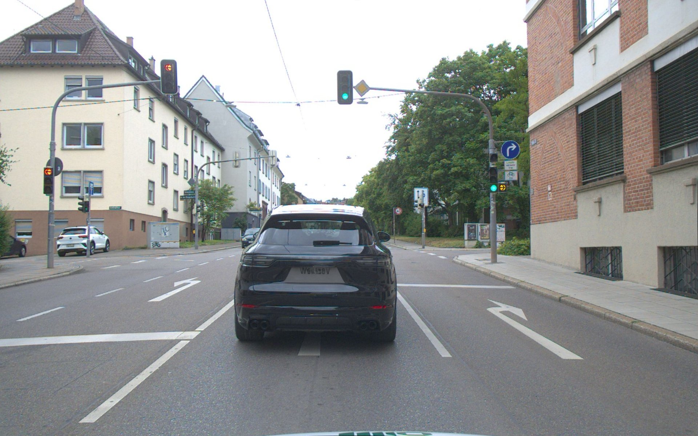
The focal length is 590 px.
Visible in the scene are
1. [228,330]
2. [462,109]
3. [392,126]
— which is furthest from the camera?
[392,126]

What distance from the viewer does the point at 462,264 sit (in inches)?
794

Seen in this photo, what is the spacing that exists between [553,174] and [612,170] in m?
3.50

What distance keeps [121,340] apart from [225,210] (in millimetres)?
49115

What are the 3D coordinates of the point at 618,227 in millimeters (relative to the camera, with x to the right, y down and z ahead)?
(6219, 295, 13829)

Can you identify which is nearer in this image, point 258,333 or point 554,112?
point 258,333

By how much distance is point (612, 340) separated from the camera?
7.70m

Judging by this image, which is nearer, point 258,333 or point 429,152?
point 258,333

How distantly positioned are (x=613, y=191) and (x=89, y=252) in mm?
25769

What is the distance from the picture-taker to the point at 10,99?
36.9m

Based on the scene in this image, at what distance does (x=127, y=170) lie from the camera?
1476 inches

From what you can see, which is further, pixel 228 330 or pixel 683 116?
pixel 683 116

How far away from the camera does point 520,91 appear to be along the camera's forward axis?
2518 cm

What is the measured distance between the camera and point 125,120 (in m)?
37.3

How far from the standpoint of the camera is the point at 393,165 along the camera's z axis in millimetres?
55697

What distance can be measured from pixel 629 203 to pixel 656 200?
1174 millimetres

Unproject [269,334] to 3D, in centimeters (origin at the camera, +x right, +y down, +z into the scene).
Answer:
(-94, 126, 648)

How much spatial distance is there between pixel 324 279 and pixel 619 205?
9851 millimetres

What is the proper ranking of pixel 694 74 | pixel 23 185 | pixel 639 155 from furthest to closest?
pixel 23 185
pixel 639 155
pixel 694 74

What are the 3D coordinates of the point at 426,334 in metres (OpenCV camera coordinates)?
(0.94, 1.50, 7.68)

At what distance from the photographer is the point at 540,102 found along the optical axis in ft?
62.9

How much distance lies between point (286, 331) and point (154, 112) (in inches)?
1588

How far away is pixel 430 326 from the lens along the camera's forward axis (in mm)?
8328
